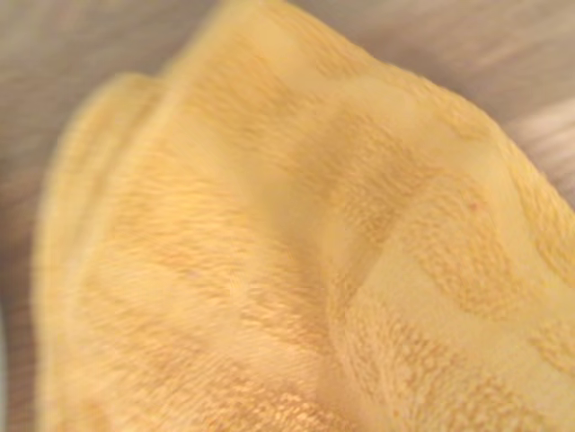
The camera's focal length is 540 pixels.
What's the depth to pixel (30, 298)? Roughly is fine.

I'd say 23 cm.

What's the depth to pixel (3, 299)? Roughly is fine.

I'd say 23 cm.

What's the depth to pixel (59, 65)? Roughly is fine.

I'd say 22 cm.

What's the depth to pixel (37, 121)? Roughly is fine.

I'd say 23 cm.

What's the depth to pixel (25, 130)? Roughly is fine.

I'd say 23 cm.

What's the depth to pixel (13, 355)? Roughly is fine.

I'd say 23 cm.

